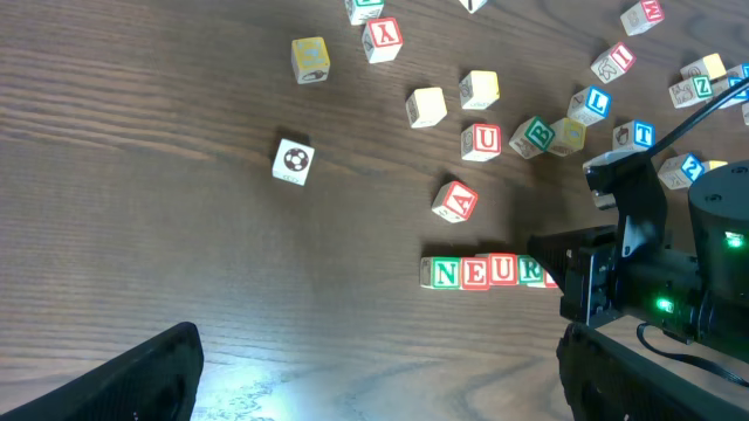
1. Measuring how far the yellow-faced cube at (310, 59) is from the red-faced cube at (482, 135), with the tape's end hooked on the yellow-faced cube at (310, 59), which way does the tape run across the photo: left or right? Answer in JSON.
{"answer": "right"}
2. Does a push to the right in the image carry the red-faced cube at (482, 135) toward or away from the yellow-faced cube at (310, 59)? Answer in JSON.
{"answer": "away from"}
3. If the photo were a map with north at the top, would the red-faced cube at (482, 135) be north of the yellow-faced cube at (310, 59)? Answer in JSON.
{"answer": "no"}
